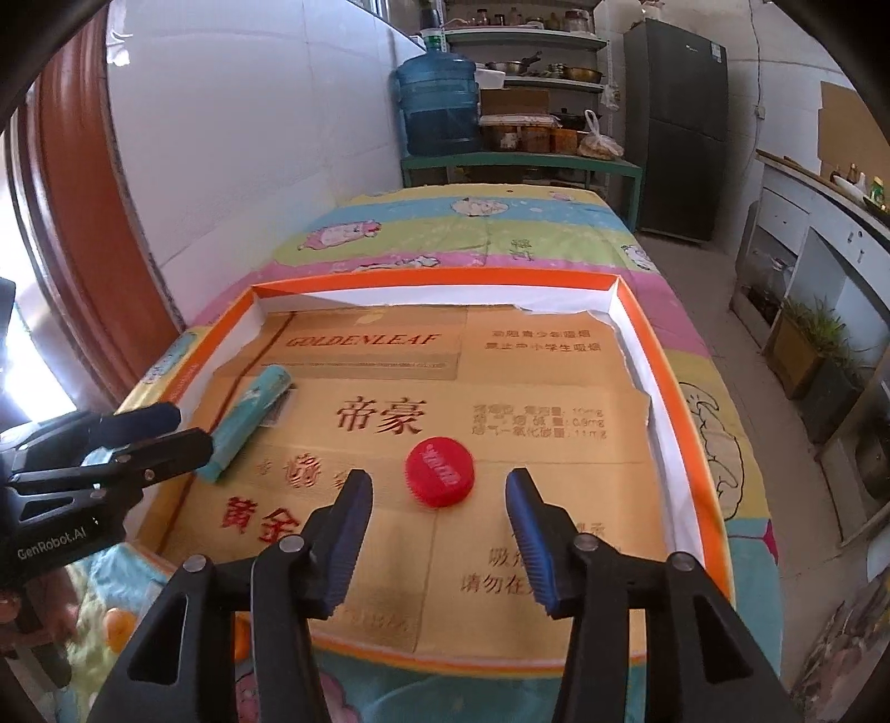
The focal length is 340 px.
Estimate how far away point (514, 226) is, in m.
0.380
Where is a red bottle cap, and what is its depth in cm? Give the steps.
Position in the image: (440, 473)
Endpoints: (434, 437), (445, 506)
Size in pixels = √((445 − 434)² + (506 − 437)²) = 70 px
Actual size ≈ 3.1 cm
Distance from the camera = focal length × actual size ÷ size in pixels = 340 × 3.1 ÷ 70 = 15.1 cm
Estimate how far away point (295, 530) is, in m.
0.136
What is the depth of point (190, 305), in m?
0.307
